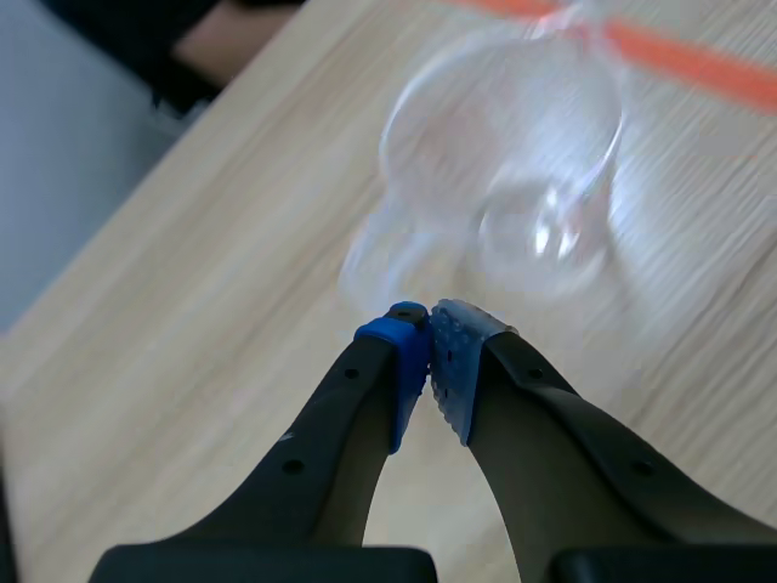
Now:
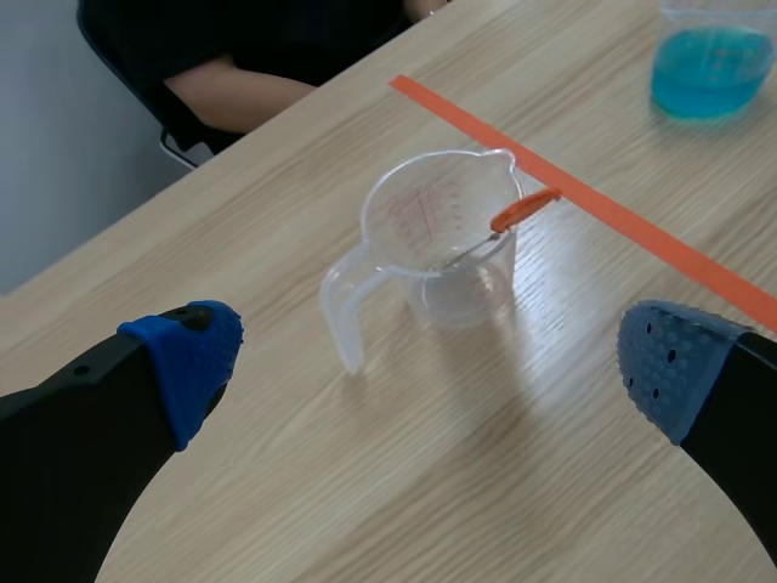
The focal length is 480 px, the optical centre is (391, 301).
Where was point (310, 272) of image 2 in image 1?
[333, 239]
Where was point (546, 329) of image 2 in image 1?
[668, 272]
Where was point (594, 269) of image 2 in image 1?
[728, 171]
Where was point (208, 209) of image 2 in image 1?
[204, 180]
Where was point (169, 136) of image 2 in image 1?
[163, 103]
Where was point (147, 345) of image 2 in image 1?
on the gripper
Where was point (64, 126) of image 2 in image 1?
[51, 114]
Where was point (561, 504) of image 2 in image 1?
hidden
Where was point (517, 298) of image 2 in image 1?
[617, 232]
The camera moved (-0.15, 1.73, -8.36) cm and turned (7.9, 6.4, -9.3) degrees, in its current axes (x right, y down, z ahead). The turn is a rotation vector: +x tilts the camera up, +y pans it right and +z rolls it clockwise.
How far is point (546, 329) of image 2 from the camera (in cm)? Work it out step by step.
In image 1: (668, 272)
Lens distortion: small
With the camera's turn undone = (668, 272) rotated by (-7.9, -6.4, 9.3) degrees = (598, 377)
Shift in x = 598 - 546 = 52 px
Pixels from centre = 598 - 391 = 207 px
Depth = (focal length · move right - pixels from centre · move ahead) / shift = (480 · (-0.15) - 207 · (-8.36)) / 52 = (-72 - (-1730.52)) / 52 = 1658.52 / 52 = 31.9 cm
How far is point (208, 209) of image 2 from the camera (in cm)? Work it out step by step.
In image 1: (204, 180)
Lens distortion: small
With the camera's turn undone = (204, 180) rotated by (-7.9, -6.4, 9.3) degrees = (164, 211)
Shift in x = 164 - 208 = -44 px
Pixels from centre = 164 - 391 = -227 px
Depth = (focal length · move right - pixels from centre · move ahead) / shift = (480 · (-0.15) - (-227) · (-8.36)) / (-44) = (-72 - 1897.72) / (-44) = -1969.72 / (-44) = 44.8 cm
